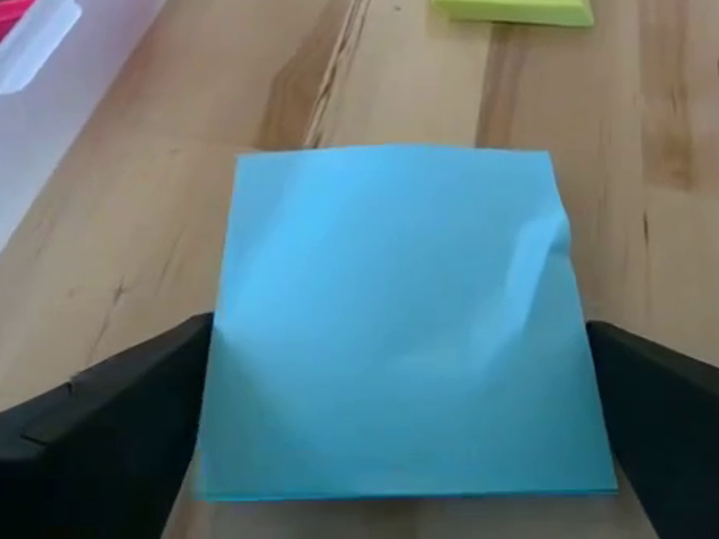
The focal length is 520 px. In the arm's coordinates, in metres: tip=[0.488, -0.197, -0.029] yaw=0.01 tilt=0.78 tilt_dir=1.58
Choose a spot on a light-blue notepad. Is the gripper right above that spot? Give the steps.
Light-blue notepad: at (392, 285)
Going straight down, the gripper lands at: (410, 347)
Gap right in the image ≈ -0.005 m
Gap up in the image ≈ 0.008 m
Image right, in the arm's axes = (cos(yaw), sin(yaw)) = (cos(0.01), sin(0.01)) = (1.000, 0.010)
Image up, in the arm's axes = (-sin(yaw), cos(yaw)) = (-0.010, 1.000)
Move = gap right * image right + gap up * image up = -0.005 * (1.000, 0.010) + 0.008 * (-0.010, 1.000) = (-0.005, 0.008) m
New position = tip + move = (0.488, -0.197) + (-0.005, 0.008) = (0.483, -0.189) m
Length of the move = sqrt((-0.005)^2 + 0.008^2) = 0.009 m
Lined up (within 0.02 m)? 0.009 < 0.02, so yes
